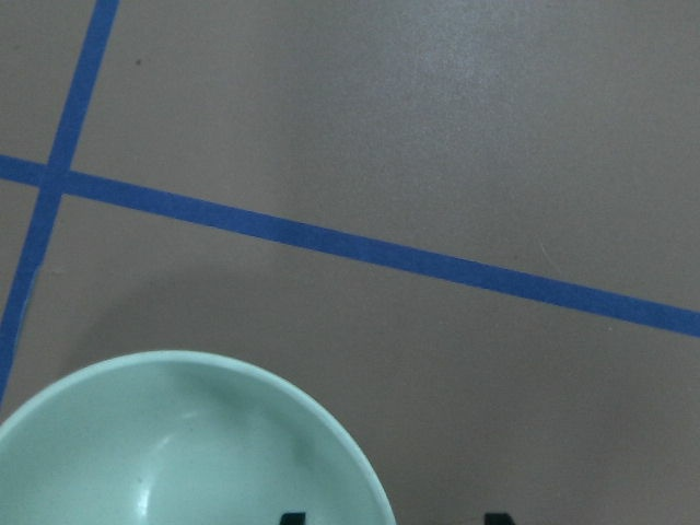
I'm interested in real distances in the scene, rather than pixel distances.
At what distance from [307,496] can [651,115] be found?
0.207 meters

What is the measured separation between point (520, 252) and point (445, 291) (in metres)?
0.035

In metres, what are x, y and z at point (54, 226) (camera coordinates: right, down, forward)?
(-0.123, -0.014, 0.209)

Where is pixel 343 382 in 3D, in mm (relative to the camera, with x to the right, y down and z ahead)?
(-3, 49, 203)

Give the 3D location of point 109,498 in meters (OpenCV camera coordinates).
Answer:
(-0.088, 0.087, 0.183)

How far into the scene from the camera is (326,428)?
0.158m

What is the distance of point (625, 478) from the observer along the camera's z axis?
0.657 ft

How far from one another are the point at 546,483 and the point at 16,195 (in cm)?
24.7

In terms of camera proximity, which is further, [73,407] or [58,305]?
[58,305]

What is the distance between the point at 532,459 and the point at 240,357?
0.407ft

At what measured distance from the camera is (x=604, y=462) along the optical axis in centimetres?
20.1

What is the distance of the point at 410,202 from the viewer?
209 mm

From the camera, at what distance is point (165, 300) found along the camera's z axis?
206 mm

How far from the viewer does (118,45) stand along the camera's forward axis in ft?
0.704

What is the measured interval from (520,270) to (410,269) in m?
0.045

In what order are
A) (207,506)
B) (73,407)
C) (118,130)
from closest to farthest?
(73,407) < (207,506) < (118,130)

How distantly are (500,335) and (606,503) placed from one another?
7.8cm

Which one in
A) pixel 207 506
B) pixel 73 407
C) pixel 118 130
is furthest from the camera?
pixel 118 130

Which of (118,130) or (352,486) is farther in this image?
(118,130)

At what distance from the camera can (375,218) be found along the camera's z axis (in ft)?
0.683

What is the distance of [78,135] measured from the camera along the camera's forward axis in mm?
212

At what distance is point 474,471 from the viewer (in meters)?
0.201
